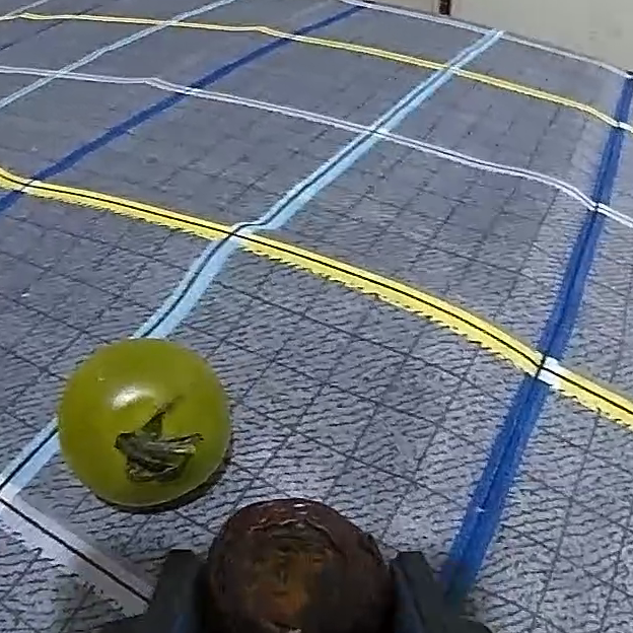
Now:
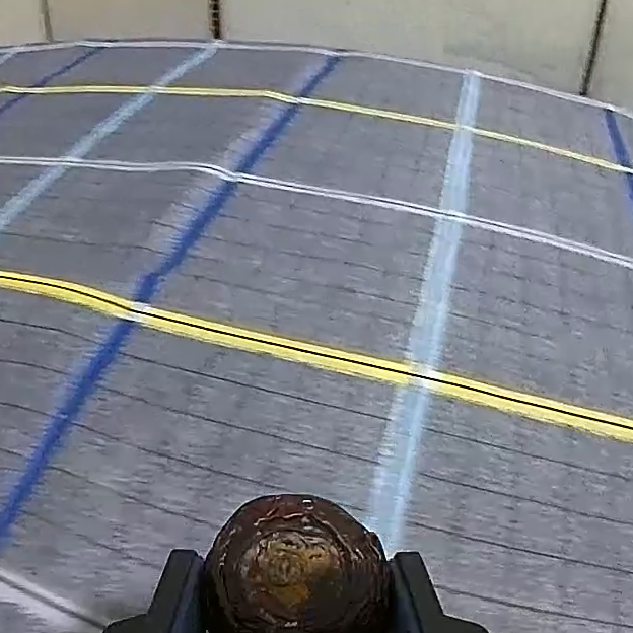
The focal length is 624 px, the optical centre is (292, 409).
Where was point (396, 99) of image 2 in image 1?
out of view
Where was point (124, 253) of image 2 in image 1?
[498, 276]
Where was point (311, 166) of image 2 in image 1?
out of view
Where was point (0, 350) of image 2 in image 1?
[359, 382]
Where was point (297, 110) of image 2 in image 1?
[621, 135]
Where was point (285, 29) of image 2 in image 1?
[517, 29]
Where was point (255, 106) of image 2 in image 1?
[575, 118]
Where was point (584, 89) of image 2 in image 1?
out of view
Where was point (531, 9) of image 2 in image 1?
out of view
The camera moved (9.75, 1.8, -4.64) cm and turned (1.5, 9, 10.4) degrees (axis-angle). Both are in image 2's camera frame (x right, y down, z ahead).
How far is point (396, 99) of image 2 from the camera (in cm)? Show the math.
Match in image 1: out of view, so can't triangulate
Estimated depth ≈ 35.9 cm
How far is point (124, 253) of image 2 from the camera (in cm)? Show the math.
Match in image 1: (498, 276)
Lens distortion: too large to triangulate
Estimated depth ≈ 24.6 cm
